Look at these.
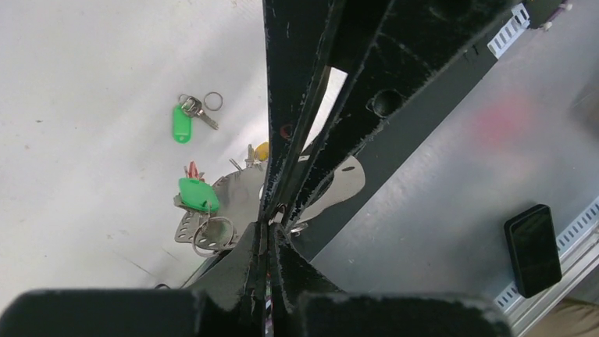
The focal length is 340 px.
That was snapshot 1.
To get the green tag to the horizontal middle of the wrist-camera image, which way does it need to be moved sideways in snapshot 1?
right
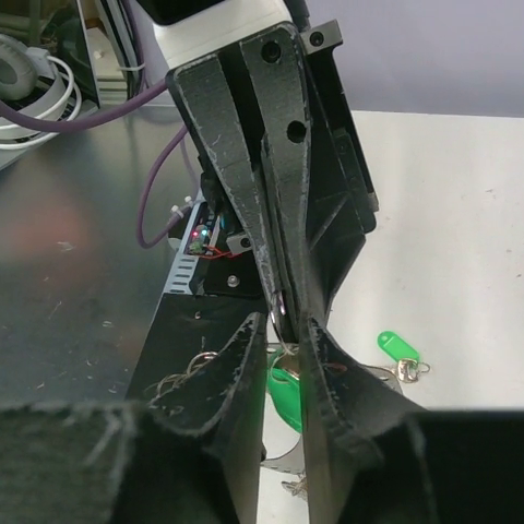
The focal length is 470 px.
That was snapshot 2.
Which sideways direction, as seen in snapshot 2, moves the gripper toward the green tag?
right
